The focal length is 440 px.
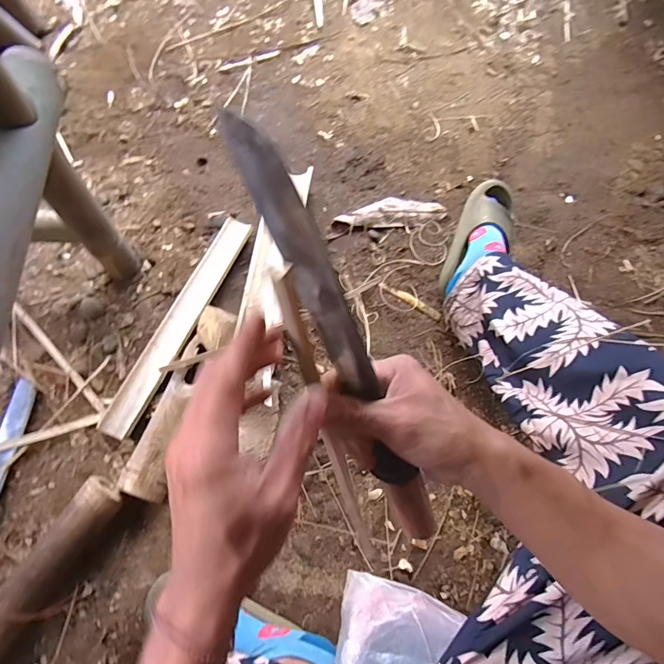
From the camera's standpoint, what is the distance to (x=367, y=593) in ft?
1.750

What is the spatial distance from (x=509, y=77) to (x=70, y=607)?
1319 mm

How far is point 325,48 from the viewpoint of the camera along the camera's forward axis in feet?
3.411

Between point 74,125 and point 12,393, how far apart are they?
569 mm

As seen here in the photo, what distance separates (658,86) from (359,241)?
2.562 ft

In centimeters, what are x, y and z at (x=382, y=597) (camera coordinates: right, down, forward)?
(6.1, 33.0, 53.0)

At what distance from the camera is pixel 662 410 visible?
44.9 centimetres

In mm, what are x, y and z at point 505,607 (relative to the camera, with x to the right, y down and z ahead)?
(163, 261, 407)

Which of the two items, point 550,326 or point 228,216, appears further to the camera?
point 228,216

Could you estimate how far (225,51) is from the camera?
101.6cm

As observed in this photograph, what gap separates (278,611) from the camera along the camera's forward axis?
1.996ft

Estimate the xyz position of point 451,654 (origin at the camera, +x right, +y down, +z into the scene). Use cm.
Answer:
(11.3, 30.7, 40.5)

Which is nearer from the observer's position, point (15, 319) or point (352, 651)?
point (352, 651)

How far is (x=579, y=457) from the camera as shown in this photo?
47.8 centimetres

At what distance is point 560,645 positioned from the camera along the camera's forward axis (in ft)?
1.265

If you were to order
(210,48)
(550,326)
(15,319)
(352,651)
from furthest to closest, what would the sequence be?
(210,48) → (15,319) → (550,326) → (352,651)

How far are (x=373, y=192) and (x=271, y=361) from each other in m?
0.711

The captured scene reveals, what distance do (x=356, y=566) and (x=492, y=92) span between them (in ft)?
3.309

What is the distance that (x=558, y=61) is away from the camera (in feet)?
3.443

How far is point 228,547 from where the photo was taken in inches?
8.22

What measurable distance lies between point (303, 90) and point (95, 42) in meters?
0.488

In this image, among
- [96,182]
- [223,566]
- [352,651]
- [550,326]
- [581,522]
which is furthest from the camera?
[96,182]
